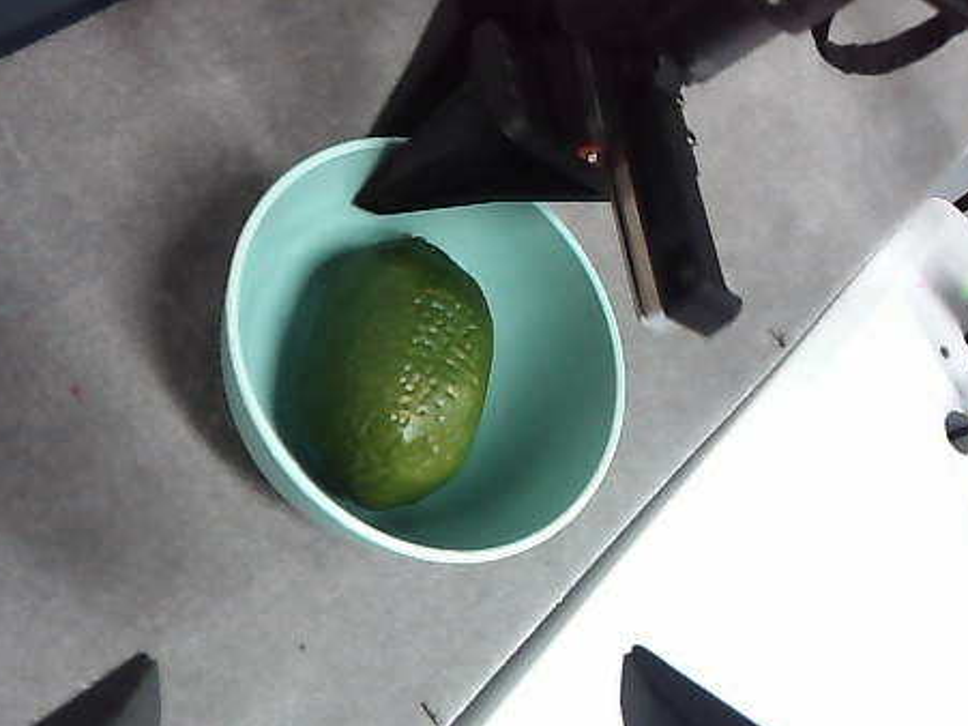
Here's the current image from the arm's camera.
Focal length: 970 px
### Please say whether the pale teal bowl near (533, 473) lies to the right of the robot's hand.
yes

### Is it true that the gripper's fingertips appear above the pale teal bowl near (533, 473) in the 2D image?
no

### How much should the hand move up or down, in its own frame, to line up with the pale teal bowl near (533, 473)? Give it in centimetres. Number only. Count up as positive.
-3.8

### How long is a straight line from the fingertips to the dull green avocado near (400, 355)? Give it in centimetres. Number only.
14.6

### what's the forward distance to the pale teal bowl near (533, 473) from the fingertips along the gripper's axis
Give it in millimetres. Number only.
161

